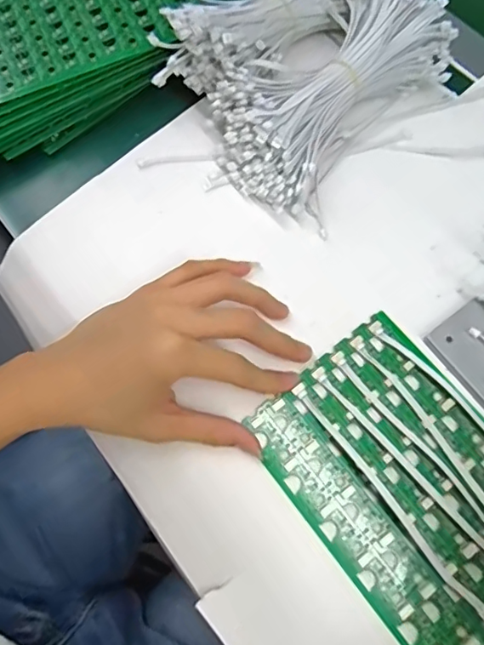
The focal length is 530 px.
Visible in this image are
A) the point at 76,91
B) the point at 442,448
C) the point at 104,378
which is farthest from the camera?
the point at 76,91

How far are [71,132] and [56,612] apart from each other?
0.39 meters

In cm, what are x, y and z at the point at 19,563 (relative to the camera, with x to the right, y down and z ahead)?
(-18.7, 20.0, 45.3)

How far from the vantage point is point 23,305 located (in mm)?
399

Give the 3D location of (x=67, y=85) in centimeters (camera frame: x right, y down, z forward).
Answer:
(-12.6, -17.1, 36.1)

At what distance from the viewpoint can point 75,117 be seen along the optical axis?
383 mm

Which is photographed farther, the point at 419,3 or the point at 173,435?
the point at 419,3

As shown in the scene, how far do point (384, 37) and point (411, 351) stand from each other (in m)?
0.22

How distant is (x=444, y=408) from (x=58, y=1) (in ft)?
1.29

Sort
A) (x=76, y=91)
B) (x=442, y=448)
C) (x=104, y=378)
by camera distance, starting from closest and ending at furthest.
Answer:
(x=104, y=378)
(x=442, y=448)
(x=76, y=91)

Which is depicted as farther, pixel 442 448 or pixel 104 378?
pixel 442 448

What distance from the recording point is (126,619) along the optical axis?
1.564 feet

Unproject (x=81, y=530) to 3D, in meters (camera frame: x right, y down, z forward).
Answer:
(-0.148, 0.188, 0.495)

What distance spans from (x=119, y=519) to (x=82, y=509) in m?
0.04

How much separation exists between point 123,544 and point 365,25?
19.56 inches

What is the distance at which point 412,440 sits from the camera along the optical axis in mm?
334

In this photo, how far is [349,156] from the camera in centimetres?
38.5

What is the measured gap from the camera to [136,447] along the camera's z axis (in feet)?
1.20

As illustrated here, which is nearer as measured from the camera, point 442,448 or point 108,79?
point 442,448

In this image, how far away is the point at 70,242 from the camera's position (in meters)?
0.38

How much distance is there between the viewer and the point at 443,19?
0.36 m

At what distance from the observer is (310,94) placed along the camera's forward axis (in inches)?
13.82

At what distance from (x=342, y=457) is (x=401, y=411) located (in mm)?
46
